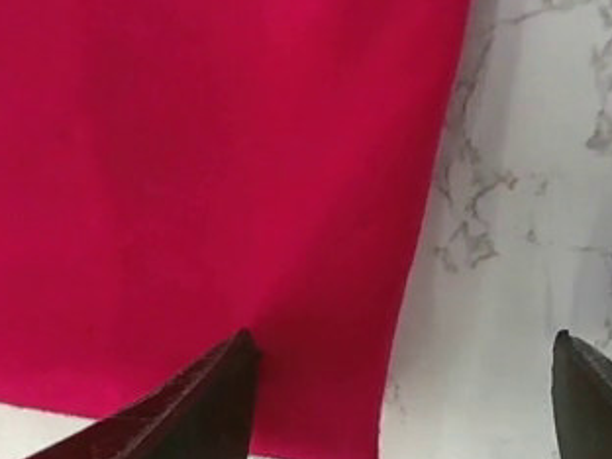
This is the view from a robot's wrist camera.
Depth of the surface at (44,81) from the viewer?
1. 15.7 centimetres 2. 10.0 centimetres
1
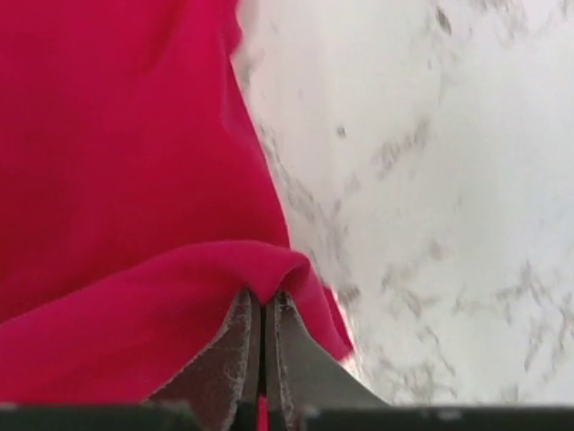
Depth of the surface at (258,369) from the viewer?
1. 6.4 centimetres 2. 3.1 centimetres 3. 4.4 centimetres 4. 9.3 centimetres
4
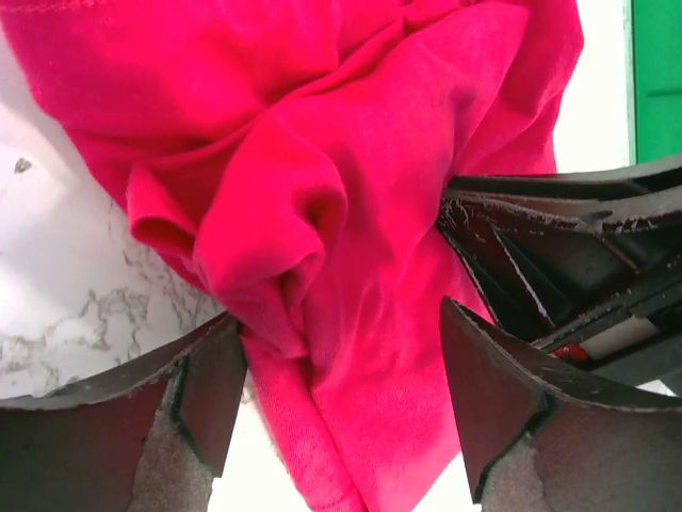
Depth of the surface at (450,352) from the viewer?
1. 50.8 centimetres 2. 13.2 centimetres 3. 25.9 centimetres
2
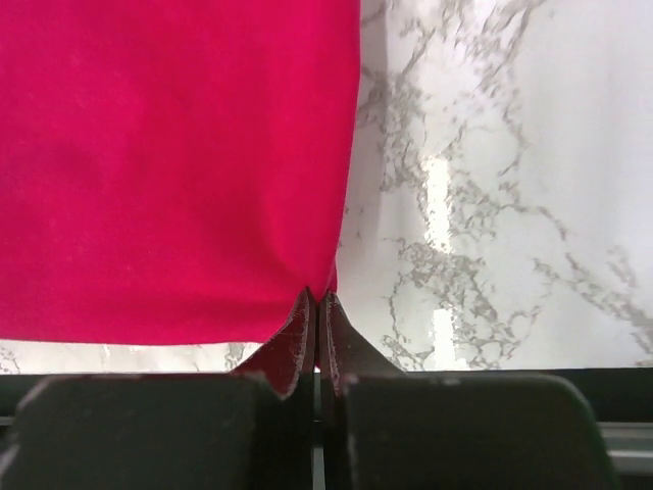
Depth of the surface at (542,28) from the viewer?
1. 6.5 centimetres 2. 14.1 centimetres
2
